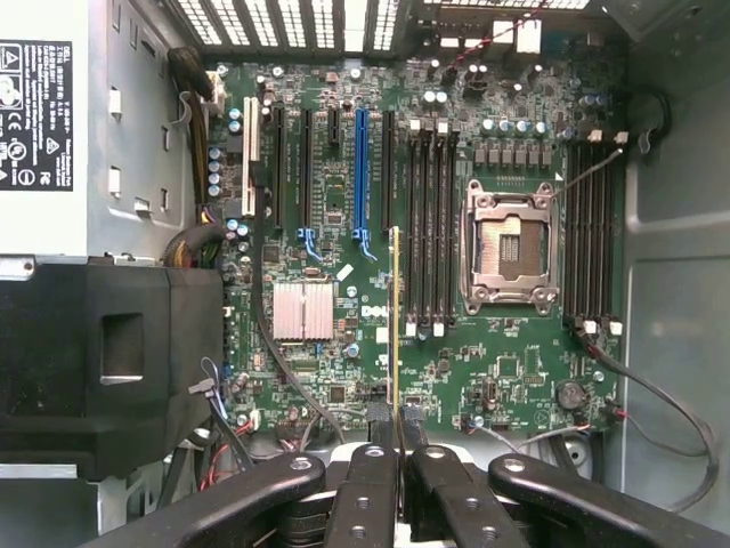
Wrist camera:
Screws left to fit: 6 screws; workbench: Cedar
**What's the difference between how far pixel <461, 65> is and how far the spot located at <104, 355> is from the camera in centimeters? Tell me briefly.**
Something like 13.5 cm.

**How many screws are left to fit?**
There are 6 screws left to fit.

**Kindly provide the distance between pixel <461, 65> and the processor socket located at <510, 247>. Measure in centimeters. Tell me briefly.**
About 14.4 cm apart.

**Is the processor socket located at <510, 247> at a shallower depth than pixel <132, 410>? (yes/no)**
no

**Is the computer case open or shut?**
The computer case is open, with its insides exposed.

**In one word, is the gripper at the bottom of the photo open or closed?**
Closed

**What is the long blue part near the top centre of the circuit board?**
It is an expansion card slot.

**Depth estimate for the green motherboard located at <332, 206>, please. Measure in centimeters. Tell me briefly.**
Maybe 34.2 cm.

